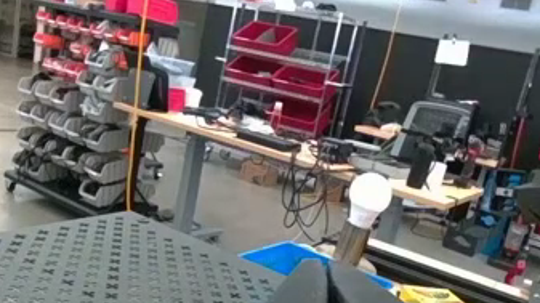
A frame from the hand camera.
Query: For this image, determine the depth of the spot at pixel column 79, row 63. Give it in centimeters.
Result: 312.8 cm from the camera.
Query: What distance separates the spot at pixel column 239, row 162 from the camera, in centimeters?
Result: 497.6 cm or so.
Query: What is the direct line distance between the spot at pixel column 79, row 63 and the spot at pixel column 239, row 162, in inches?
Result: Roughly 83.6 in.
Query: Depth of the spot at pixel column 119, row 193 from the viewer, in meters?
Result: Maybe 3.071 m.
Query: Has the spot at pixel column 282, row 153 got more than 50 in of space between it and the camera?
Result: Yes
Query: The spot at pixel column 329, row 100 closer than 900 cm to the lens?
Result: Yes
